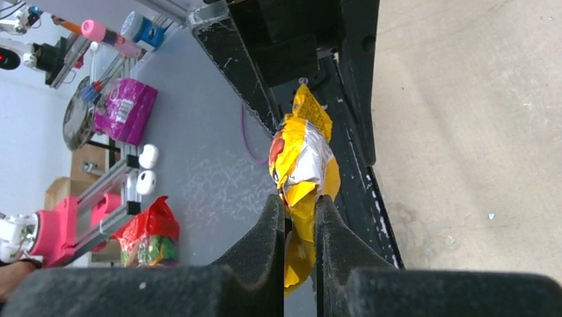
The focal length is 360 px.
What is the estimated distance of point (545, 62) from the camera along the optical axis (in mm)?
303

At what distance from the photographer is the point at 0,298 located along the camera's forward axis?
2.444 ft

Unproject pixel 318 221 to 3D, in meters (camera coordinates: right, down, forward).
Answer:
(0.012, 0.019, 0.109)

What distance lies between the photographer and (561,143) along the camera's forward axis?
0.928ft

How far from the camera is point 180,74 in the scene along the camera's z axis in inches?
29.75

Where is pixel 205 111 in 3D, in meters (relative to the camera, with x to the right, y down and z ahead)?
(-0.135, -0.084, 0.658)

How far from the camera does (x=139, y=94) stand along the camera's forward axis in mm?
771

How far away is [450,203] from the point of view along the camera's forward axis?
13.25 inches

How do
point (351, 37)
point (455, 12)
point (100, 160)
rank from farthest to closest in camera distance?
point (100, 160) > point (455, 12) > point (351, 37)

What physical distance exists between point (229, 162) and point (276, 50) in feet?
1.251

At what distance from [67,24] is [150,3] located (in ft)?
2.758

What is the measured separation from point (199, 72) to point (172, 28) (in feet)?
0.664

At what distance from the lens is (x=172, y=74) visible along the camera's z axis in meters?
0.779

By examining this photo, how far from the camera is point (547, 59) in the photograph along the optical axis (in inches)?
11.92

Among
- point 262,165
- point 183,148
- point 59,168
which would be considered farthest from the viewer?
point 59,168

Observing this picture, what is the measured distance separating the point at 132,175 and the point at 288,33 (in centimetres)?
65.8

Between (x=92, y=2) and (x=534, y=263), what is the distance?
37.62 inches

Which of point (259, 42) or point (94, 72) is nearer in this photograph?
point (259, 42)

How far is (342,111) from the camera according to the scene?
0.447 m

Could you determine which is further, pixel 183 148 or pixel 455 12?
pixel 183 148

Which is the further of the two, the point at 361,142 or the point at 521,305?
the point at 361,142

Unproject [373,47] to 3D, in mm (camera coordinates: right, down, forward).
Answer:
(51, -61, 194)

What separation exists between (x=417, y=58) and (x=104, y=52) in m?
1.162
